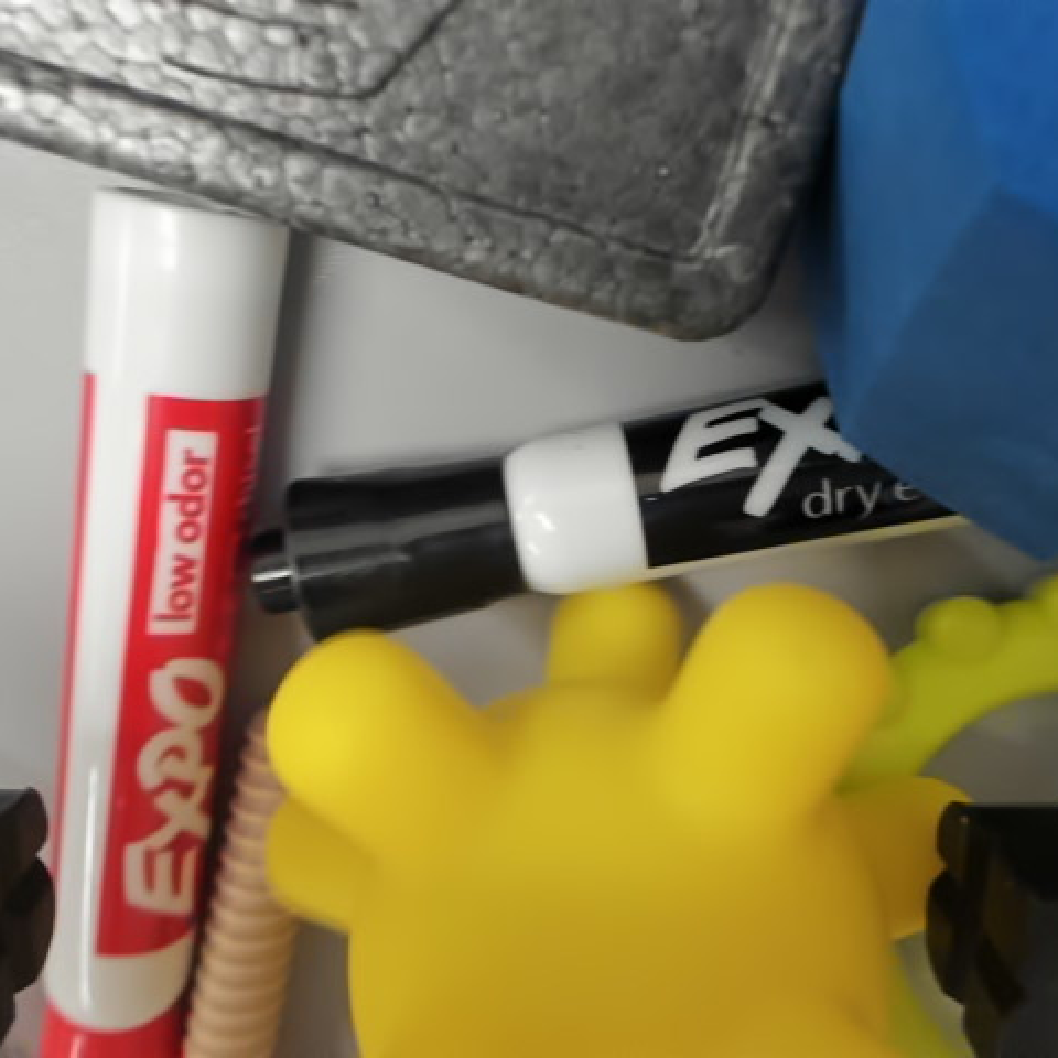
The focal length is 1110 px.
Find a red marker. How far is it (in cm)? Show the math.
Pixel: (184, 274)
Edge pixels: (71, 623), (231, 634)
Apparent size = √((231 - 71)² + (634 - 623)²) = 160 px
Physical size ≈ 1.6 cm
Depth = focal length · physical size / apparent size = 1110 · 1.6 / 160 = 11.1 cm
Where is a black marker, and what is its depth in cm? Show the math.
Pixel: (600, 505)
Edge pixels: (579, 429), (608, 583)
Apparent size = √((608 - 579)² + (583 - 429)²) = 157 px
Physical size ≈ 1.7 cm
Depth = focal length · physical size / apparent size = 1110 · 1.7 / 157 = 12.0 cm
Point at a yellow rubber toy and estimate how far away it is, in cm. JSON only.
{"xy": [609, 865], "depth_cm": 8.6}
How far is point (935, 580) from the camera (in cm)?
12.8
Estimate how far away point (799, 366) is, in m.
0.120
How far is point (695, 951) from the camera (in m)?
0.082
